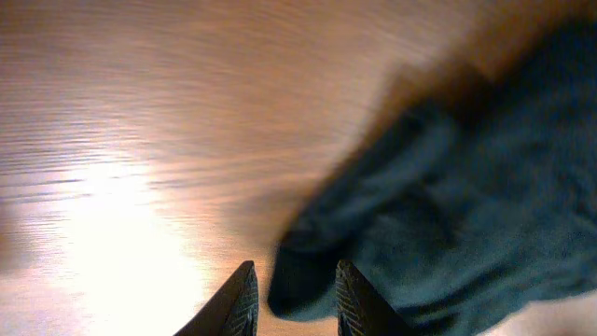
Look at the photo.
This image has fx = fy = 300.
Side of the garment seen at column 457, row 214 with respect to the end effector: left or right?
[1] left
[2] right
=> 2
gripper pushed 37mm where it points... still short of the garment?
[1] Yes
[2] No
=> 1
